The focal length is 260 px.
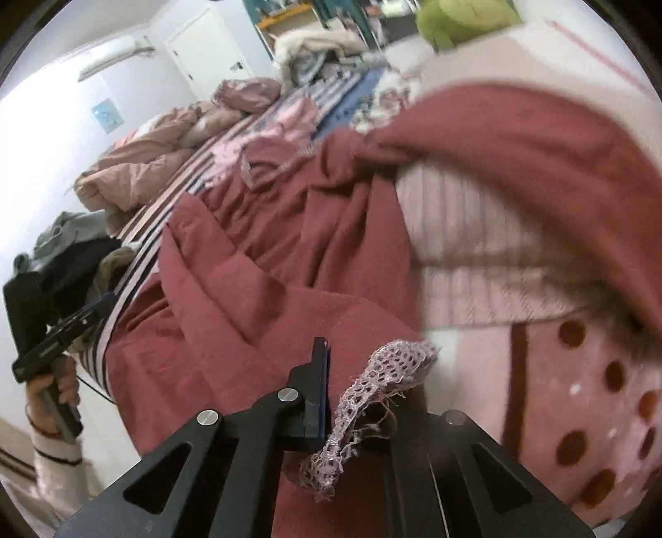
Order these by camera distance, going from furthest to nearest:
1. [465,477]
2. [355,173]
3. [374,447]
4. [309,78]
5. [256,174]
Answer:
[309,78]
[256,174]
[355,173]
[374,447]
[465,477]

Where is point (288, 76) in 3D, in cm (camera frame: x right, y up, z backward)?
(-26.3, 139.9, -131.4)

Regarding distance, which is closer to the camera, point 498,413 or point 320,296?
point 498,413

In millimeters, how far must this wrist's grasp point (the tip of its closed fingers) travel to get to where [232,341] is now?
63

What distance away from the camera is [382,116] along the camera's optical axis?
1.220ft

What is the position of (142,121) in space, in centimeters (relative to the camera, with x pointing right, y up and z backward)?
(-209.8, 183.1, -189.5)

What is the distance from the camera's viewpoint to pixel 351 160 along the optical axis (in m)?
0.188

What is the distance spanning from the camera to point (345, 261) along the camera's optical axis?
168 millimetres

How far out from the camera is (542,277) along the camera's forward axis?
10.2cm

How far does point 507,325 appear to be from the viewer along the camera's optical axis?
11.0 centimetres

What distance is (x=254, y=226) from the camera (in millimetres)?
252

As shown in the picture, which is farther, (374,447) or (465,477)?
(374,447)

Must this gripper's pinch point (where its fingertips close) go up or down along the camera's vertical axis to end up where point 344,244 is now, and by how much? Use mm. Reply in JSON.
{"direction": "up", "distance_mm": 62}

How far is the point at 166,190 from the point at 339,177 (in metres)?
0.717

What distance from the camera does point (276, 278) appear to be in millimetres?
182

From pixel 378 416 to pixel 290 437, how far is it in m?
0.029

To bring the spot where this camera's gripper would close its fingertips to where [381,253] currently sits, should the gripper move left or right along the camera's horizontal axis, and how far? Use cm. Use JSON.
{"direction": "right", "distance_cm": 3.2}

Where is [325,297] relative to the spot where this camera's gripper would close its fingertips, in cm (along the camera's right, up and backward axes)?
(-0.2, 2.7, -2.0)

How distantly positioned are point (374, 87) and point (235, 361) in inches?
29.50

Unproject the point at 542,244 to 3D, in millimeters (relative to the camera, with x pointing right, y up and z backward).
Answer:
(108, 19, -93)

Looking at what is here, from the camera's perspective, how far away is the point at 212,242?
244mm

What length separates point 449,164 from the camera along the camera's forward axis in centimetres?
12.0

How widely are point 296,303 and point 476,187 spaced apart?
12.6cm

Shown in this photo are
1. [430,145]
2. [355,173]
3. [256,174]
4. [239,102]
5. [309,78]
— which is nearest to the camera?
[430,145]

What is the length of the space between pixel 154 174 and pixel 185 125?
33.5 centimetres

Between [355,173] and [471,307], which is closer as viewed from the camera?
[471,307]

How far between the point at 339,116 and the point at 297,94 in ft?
2.131
